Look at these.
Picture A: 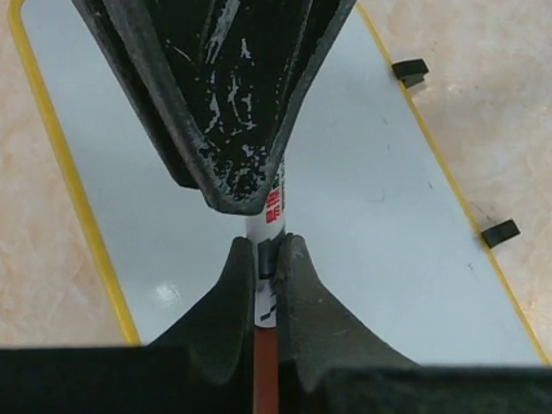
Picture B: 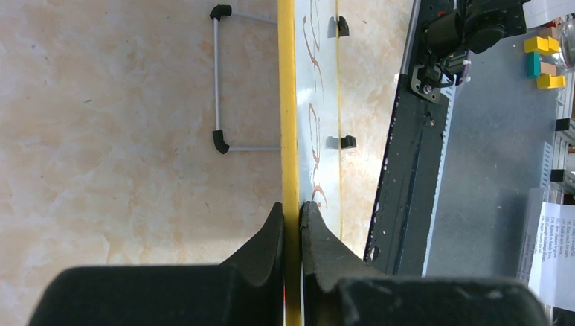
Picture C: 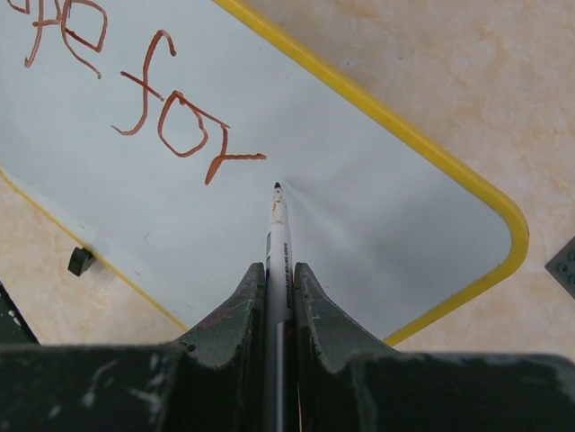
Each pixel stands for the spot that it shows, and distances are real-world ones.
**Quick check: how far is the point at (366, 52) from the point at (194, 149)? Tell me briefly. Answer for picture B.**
Roughly 0.283 metres.

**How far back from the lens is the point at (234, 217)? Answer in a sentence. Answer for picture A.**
The point at (234, 217) sits about 0.299 metres away.

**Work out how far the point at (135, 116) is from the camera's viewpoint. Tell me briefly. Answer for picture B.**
0.306 metres or so.

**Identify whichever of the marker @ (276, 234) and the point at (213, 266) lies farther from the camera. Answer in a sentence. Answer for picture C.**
The point at (213, 266) is further.

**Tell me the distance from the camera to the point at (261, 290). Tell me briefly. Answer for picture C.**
Maybe 0.114 metres.

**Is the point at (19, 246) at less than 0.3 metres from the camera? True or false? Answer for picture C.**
false

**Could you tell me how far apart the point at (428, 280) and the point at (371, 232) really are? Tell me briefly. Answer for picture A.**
roughly 0.054 metres

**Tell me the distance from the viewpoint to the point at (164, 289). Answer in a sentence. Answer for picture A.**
That's 0.266 metres.

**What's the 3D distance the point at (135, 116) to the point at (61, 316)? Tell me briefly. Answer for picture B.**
About 0.306 metres.

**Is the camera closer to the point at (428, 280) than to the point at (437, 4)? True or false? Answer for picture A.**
true

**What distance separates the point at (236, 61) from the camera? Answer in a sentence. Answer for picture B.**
The depth is 0.359 metres.

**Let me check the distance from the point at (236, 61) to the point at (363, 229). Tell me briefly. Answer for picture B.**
Somewhere around 0.273 metres.

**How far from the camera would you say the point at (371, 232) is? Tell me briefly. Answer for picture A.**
About 0.361 metres from the camera.

